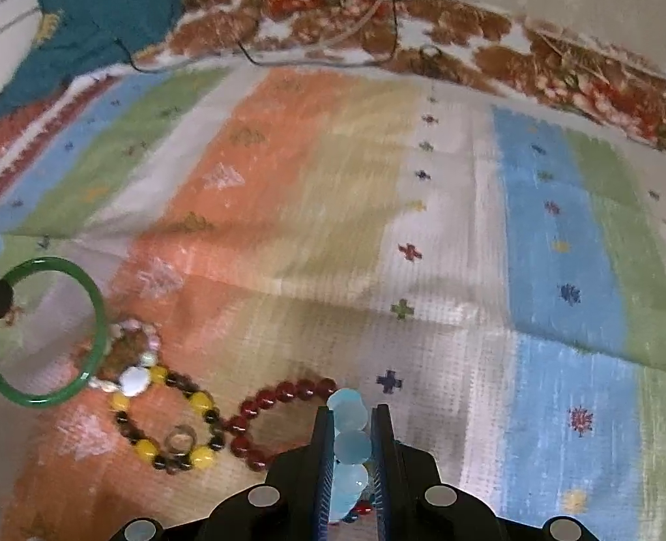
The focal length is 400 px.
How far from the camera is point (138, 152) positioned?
0.42m

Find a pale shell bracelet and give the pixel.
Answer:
(135, 355)

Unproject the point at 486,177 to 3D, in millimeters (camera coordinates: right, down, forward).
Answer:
(159, -102, 395)

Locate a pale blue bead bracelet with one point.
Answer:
(348, 443)

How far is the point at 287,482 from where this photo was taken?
0.08 m

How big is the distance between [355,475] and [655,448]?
10.58 inches

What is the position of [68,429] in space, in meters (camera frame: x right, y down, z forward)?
(-0.185, 0.101, 0.216)

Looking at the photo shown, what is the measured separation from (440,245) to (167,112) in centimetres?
40.1

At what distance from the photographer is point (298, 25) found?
2.208 feet

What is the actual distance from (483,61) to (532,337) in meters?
0.55

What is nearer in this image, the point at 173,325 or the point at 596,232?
the point at 173,325

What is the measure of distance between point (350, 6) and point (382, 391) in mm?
802

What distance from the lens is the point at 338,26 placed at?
666 millimetres

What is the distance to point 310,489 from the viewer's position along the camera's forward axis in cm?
7.3

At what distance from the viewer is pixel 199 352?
26.4cm

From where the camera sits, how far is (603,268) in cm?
32.2

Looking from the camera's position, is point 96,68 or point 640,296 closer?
point 640,296

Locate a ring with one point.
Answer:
[181,440]

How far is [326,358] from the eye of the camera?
26.1 centimetres
